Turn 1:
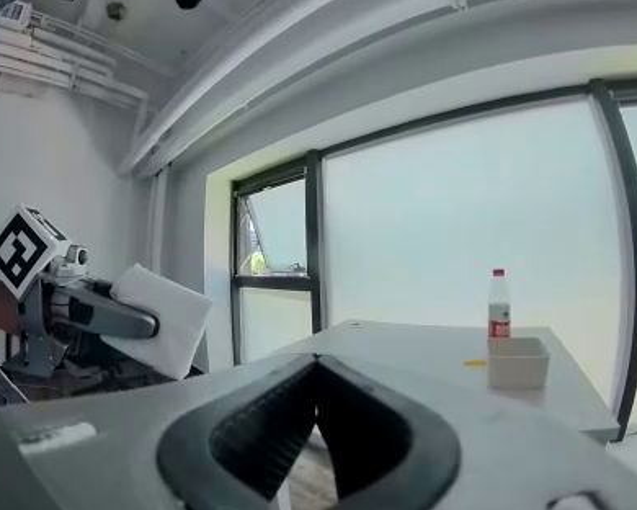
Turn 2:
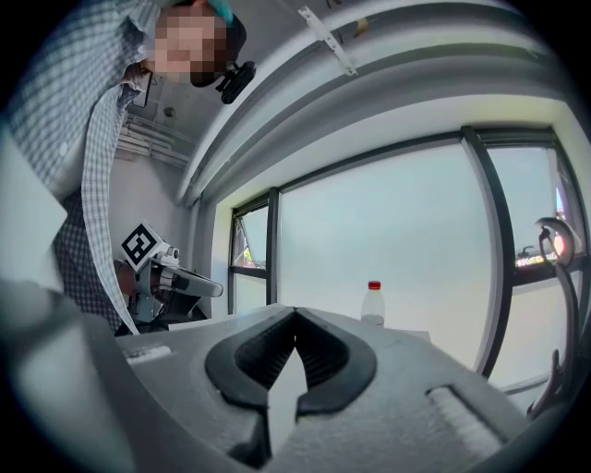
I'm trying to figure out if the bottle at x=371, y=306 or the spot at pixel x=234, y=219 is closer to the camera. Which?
Of the bottle at x=371, y=306 and the spot at pixel x=234, y=219, the shallower in depth is the bottle at x=371, y=306.
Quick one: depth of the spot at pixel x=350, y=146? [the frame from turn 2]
The range from the camera to the spot at pixel x=350, y=146 is 2.7 feet.
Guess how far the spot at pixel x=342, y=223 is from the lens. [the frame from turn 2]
Relative to the camera, the spot at pixel x=342, y=223 sits at a depth of 3.2 feet.
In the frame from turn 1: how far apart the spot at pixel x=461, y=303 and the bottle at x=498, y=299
A string stretched from the spot at pixel x=461, y=303 to the bottle at x=498, y=299 would measure 2.0 feet.
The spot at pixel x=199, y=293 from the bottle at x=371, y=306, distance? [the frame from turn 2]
distance from the spot at pixel x=199, y=293 to the bottle at x=371, y=306 is roughly 1.2 feet
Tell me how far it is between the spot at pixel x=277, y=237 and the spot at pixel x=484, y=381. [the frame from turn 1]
The vector from the spot at pixel x=277, y=237 to the spot at pixel x=484, y=381 has a length of 5.2 feet.
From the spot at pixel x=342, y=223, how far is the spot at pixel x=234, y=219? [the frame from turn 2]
As the crow flies, the spot at pixel x=342, y=223 to the spot at pixel x=234, y=219 is 5.1 feet.
